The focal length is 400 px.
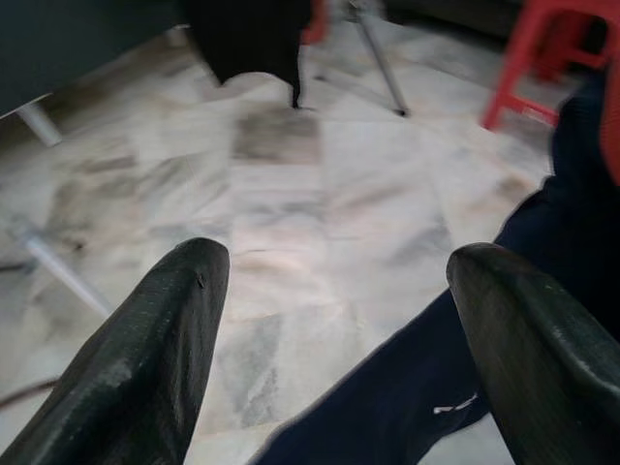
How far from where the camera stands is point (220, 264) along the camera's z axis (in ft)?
0.30

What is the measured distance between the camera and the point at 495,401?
0.260 ft

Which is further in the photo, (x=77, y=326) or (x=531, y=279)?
(x=77, y=326)

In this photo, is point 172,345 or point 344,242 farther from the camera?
point 344,242

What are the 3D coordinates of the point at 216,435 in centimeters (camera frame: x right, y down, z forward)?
(-20.5, 42.5, 81.3)

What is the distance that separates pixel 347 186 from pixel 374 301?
37.3cm

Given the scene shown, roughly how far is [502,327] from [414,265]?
36.46 inches

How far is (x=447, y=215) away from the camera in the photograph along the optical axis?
41.42 inches

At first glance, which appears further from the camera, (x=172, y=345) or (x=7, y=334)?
(x=7, y=334)

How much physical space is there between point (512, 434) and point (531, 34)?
1.21m

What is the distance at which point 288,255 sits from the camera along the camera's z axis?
1.04 meters

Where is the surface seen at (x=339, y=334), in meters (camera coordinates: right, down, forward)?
(0.057, 0.236, 0.900)

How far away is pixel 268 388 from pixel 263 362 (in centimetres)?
5.9

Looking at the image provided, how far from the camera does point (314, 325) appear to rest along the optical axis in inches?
36.19

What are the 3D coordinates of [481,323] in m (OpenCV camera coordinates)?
(0.036, 0.020, 0.084)

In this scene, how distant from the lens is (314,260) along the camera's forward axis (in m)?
1.02

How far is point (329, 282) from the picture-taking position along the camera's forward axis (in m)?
0.98

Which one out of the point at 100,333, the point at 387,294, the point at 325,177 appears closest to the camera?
the point at 100,333

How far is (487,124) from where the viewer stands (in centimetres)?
122.5

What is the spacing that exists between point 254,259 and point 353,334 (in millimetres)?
331

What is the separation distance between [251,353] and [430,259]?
491 mm

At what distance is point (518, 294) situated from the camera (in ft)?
0.23

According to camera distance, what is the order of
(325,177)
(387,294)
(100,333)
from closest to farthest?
(100,333)
(387,294)
(325,177)
